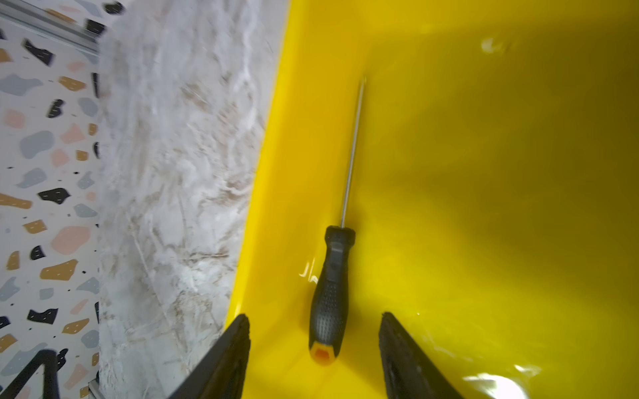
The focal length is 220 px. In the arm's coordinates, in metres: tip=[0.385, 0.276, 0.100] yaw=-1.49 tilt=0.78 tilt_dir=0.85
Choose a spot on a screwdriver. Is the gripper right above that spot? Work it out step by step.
Screwdriver: at (336, 248)
Where the gripper would land: (371, 280)
Error right in the image ≈ -0.015 m
Error up in the image ≈ 0.022 m
Image right, in the arm's axes = (cos(yaw), sin(yaw)) = (cos(-1.49), sin(-1.49)) = (0.081, -0.997)
Image up, in the arm's axes = (-sin(yaw), cos(yaw)) = (0.997, 0.081)
Move = error right × image right + error up × image up = -0.015 × (0.081, -0.997) + 0.022 × (0.997, 0.081) = (0.021, 0.017) m
Target = tip + move = (0.385, 0.276) + (0.021, 0.017) = (0.406, 0.293) m
Distance to move = √(0.021² + 0.017²) = 0.027 m
Lined up (within 0.02 m)? 0.027 ≥ 0.02, so no
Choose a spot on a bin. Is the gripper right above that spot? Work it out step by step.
Bin: at (485, 173)
Where the gripper would land: (371, 280)
Error right in the image ≈ 0.064 m
Error up in the image ≈ 0.063 m
Image right, in the arm's axes = (cos(yaw), sin(yaw)) = (cos(-1.49), sin(-1.49)) = (0.081, -0.997)
Image up, in the arm's axes = (-sin(yaw), cos(yaw)) = (0.997, 0.081)
Move = error right × image right + error up × image up = 0.064 × (0.081, -0.997) + 0.063 × (0.997, 0.081) = (0.068, -0.059) m
Target = tip + move = (0.385, 0.276) + (0.068, -0.059) = (0.453, 0.217) m
Distance to move = √(0.068² + (-0.059)²) = 0.090 m
Lined up (within 0.02 m)? 0.090 ≥ 0.02, so no
